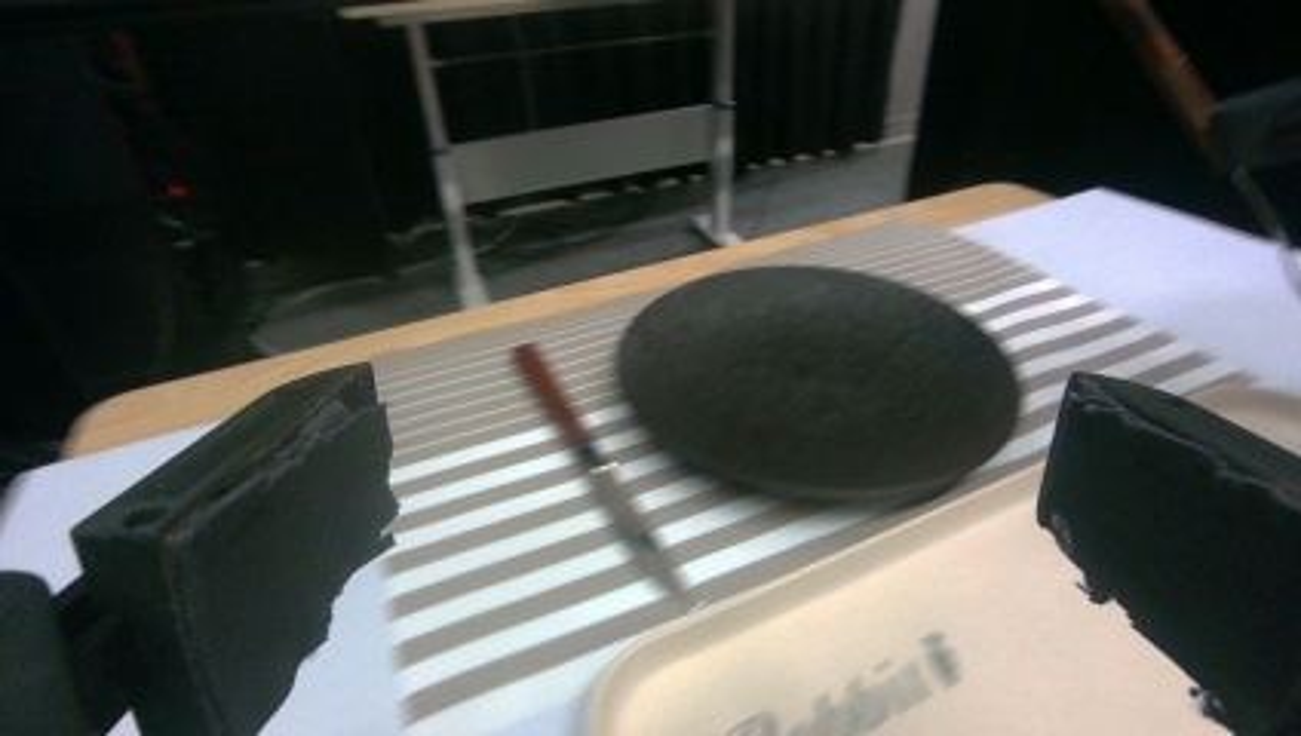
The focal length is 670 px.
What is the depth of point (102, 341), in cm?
112.8
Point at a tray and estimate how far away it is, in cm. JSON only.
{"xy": [937, 636], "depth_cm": 24.2}
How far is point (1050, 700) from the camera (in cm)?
22.1
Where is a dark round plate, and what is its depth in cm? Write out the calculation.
Pixel: (820, 387)
Endpoints: (621, 383), (1014, 383)
Span in pixels = 1014 - 621 = 393 px
Real span ≈ 19.8 cm
Depth = focal length · real span / span in pixels = 670 · 19.8 / 393 = 33.8 cm
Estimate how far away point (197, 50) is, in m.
1.459
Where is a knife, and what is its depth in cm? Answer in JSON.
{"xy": [602, 470], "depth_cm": 32.0}
